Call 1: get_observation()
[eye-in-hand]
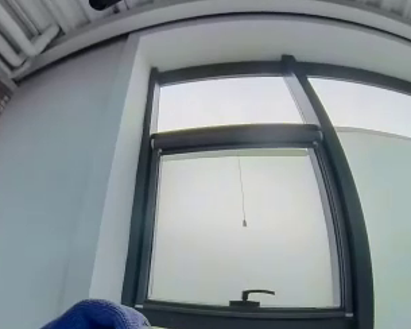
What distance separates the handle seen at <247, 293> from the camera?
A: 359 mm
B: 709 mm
B
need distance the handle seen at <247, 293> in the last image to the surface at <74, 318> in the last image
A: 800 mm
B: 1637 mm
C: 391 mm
A
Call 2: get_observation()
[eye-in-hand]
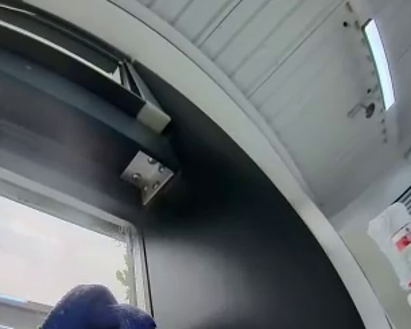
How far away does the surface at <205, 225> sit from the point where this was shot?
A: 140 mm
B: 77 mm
A
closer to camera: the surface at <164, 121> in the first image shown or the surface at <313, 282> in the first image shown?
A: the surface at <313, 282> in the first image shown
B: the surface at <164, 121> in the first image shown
A
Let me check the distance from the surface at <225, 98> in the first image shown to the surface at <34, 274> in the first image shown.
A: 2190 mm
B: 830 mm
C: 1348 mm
C
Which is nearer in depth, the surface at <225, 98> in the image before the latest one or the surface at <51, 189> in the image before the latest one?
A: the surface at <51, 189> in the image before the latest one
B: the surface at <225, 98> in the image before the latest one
A
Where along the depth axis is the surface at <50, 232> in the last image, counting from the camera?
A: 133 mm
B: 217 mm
A
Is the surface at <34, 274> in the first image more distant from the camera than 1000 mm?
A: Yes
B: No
B
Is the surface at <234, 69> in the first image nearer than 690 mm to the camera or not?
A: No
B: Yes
A
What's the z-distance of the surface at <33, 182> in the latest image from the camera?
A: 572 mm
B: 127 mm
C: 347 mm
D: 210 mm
B
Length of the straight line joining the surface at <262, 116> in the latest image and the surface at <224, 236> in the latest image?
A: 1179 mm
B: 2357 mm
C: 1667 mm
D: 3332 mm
B
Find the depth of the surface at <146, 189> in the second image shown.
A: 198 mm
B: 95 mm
A
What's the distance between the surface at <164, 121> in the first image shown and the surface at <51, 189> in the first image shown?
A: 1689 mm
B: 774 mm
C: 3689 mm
B
